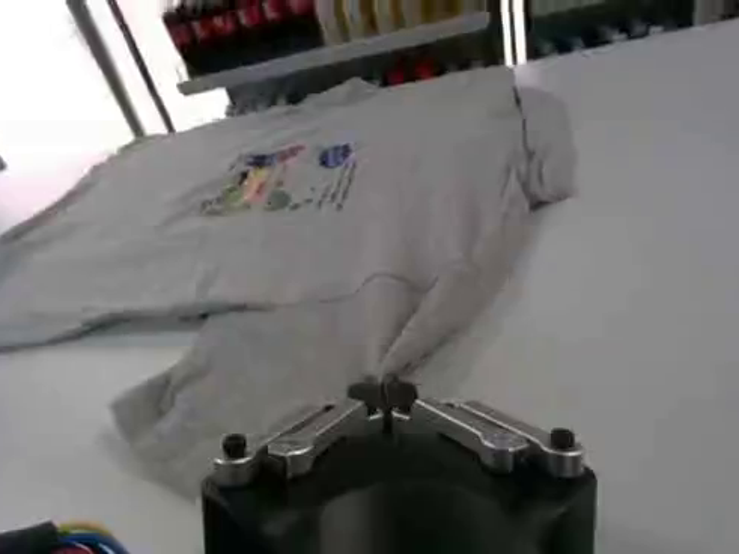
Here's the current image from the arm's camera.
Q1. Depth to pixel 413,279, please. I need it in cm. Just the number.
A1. 30.1

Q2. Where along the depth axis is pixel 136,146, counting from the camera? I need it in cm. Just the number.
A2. 70.5

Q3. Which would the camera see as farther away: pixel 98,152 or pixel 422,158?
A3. pixel 98,152

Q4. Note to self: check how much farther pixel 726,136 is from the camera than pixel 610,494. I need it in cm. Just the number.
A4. 17.9

